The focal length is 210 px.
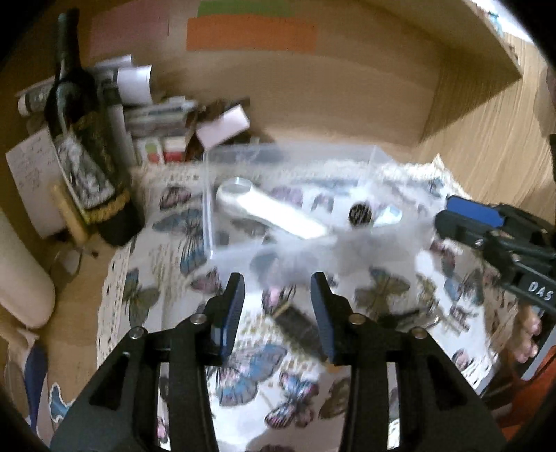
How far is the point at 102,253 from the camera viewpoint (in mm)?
203

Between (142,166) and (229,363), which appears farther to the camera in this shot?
(142,166)

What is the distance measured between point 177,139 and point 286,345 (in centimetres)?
25.5

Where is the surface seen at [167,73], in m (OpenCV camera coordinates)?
(-0.171, -0.235, 0.236)

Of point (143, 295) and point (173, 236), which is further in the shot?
point (173, 236)

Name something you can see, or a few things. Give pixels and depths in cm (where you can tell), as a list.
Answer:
- clear plastic box (292, 156)
- dark wine bottle (83, 146)
- butterfly-print cloth (243, 376): 13.6 cm

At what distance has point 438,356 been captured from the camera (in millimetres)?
48

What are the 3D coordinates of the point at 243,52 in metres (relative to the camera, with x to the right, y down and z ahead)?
(-0.054, -0.265, 0.246)

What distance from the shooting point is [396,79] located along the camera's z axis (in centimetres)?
30.9

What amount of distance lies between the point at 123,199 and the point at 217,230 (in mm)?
118

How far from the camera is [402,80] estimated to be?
0.310 meters

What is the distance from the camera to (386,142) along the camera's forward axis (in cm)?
42.0

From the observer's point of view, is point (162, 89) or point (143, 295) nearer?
point (143, 295)

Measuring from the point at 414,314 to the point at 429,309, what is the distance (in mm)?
30

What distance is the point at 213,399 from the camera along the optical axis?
118mm

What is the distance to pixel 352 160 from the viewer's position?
1.056 ft

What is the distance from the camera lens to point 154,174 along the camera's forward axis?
0.237 meters

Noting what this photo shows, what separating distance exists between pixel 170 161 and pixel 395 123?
44.7cm
